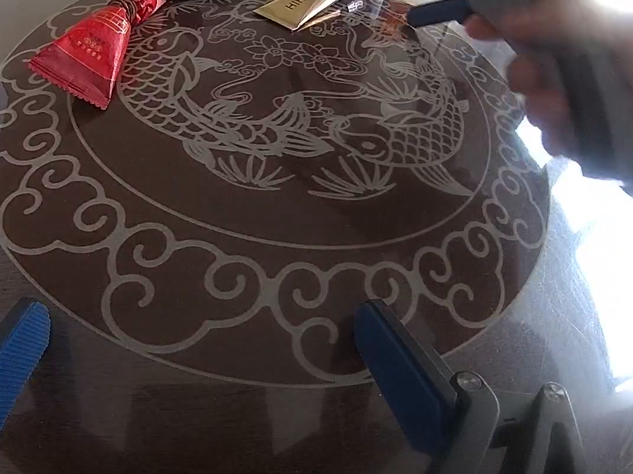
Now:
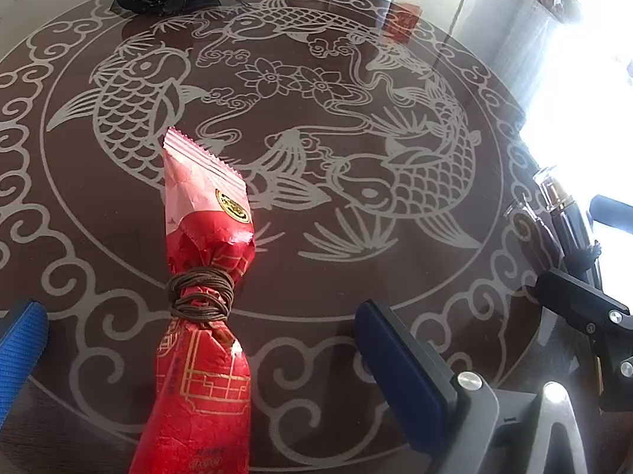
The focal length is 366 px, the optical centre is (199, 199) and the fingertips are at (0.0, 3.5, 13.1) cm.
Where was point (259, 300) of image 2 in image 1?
[275, 229]
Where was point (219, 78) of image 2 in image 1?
[229, 51]
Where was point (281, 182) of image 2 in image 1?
[289, 134]
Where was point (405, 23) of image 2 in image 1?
[397, 9]
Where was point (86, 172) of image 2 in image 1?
[113, 128]
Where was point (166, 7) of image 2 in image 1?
out of view
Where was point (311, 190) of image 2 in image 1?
[316, 142]
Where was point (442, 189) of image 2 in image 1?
[433, 145]
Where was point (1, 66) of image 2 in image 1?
[24, 44]
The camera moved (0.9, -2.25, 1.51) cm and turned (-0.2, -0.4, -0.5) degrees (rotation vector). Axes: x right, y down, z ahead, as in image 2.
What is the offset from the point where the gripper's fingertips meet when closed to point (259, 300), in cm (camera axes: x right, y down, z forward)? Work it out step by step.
Same point in image 1: (275, 229)
Lens distortion: small
Corrected for the turn = (275, 229) rotated by (0.2, 0.4, 0.5) degrees = (277, 228)
Disparity in y = 228 - 300 = -72 px
Pixels from centre = 228 - 199 = 29 px
Depth = (focal length · move down - pixels from centre · move ahead) / disparity = (366 · (-2.25) - 29 · 1.51) / (-72) = (-823.5 - 43.79) / (-72) = -867.29 / (-72) = 12.0 cm
Right of the camera ≈ 2.1 cm
Down from the camera ≈ 3.5 cm
From the fingertips = (right, down, depth) - fingertips = (2.1, 3.5, 12.0) - (0.0, 3.5, 13.1) = (2.1, 0.0, -1.1) cm
Would the fingertips close on that exact spot? maybe
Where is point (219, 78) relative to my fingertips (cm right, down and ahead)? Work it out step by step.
Same point in image 1: (229, 51)
Lens distortion: too large to triangulate
Depth ≈ 18.1 cm
Right of the camera ≈ 1.0 cm
Down from the camera ≈ -6.2 cm
From the fingertips = (right, down, depth) - fingertips = (1.0, -6.2, 18.1) - (0.0, 3.5, 13.1) = (1.0, -9.7, 5.0) cm
Would the fingertips close on that exact spot? no
